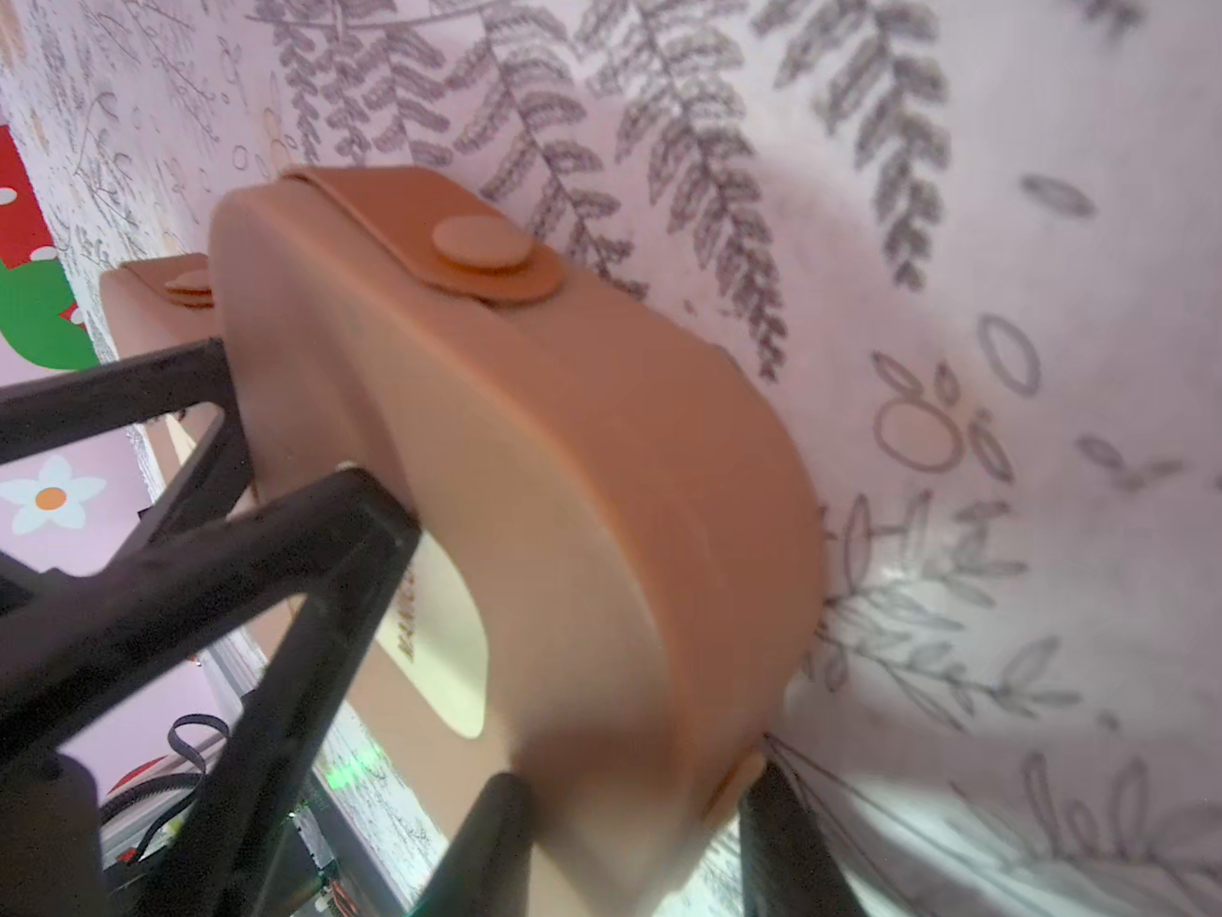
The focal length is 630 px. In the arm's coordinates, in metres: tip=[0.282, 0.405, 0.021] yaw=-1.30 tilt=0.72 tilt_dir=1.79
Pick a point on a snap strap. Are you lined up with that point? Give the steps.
Snap strap: at (484, 258)
Where the gripper would land if it went straight down: (636, 813)
Offset right in the picture ≈ -0.025 m
Offset up in the picture ≈ 0.073 m
Picture right, in the arm's axes = (cos(yaw), sin(yaw)) = (cos(-1.30), sin(-1.30)) = (0.267, -0.964)
Picture up, in the arm's axes = (-sin(yaw), cos(yaw)) = (0.964, 0.267)
Move = offset right · picture right + offset up · picture up = -0.025 · (0.267, -0.964) + 0.073 · (0.964, 0.267) = (0.064, 0.044) m
Target = tip + move = (0.282, 0.405) + (0.064, 0.044) = (0.346, 0.449) m
Distance to move = √(0.064² + 0.044²) = 0.078 m
Lined up (within 0.02 m)? 0.078 ≥ 0.02, so no
